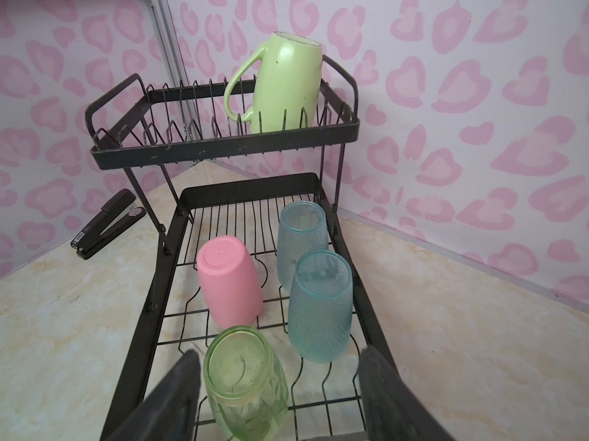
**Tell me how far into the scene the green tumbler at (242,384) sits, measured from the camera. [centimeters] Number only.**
20.4

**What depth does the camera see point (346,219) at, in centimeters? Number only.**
51.9

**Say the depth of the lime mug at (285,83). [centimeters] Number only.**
27.3

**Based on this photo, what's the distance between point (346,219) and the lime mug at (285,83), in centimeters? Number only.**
30.7

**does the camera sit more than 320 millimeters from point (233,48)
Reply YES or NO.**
YES

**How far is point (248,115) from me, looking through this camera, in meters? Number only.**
0.309

